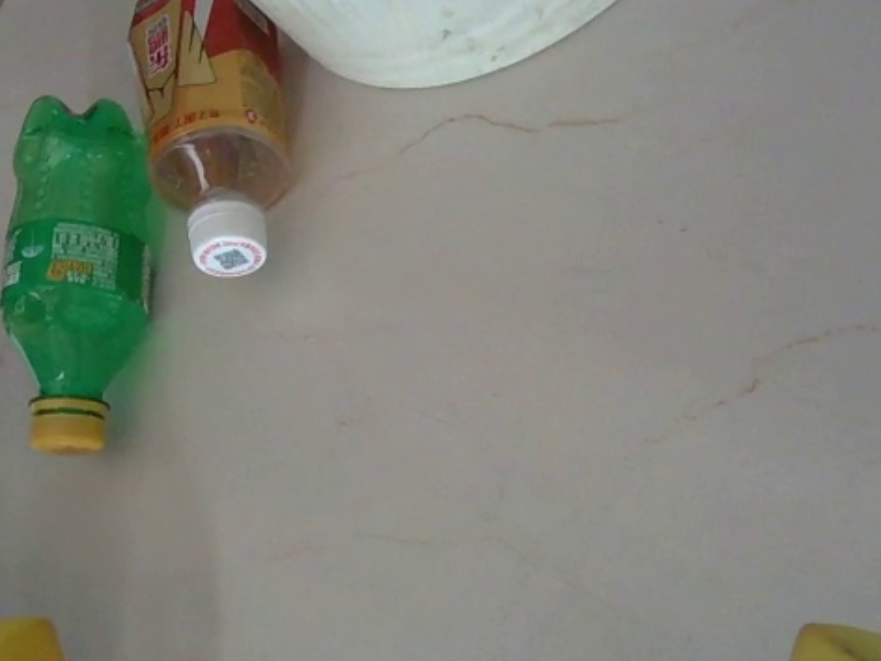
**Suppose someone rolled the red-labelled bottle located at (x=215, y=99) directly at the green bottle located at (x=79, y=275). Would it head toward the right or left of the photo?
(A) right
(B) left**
(B)

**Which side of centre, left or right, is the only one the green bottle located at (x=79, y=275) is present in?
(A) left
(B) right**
(A)

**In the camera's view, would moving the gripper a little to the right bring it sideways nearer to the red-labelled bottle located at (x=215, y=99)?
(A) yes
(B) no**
(B)

